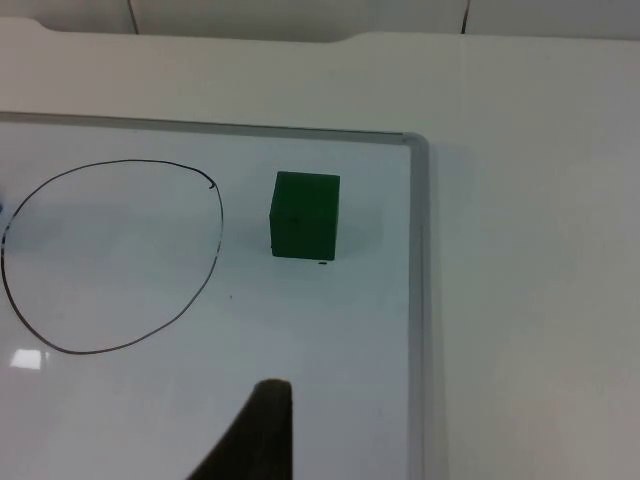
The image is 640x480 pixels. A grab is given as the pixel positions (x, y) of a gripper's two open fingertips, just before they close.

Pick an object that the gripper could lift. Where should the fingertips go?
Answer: [[262, 218], [351, 223]]

